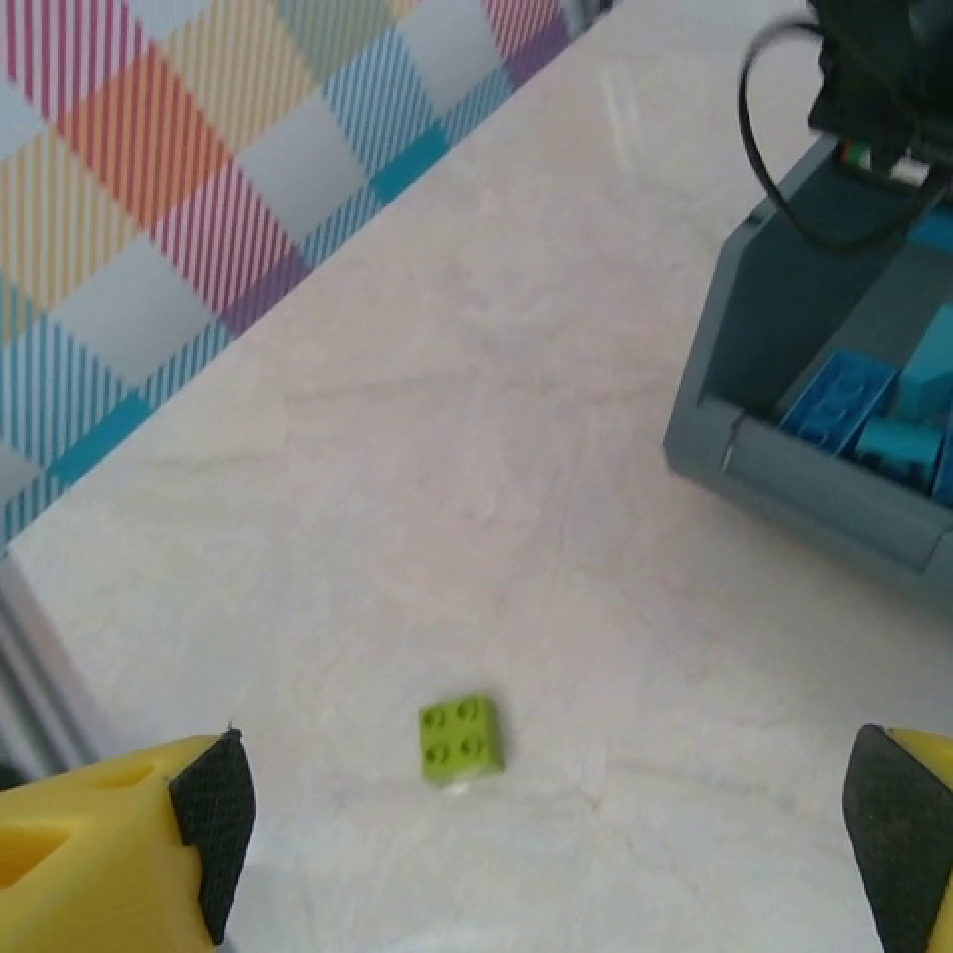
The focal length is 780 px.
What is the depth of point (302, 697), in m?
0.40
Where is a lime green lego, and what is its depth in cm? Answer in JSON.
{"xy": [461, 749], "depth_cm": 33.6}
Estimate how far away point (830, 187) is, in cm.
34.0
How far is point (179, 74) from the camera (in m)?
0.53
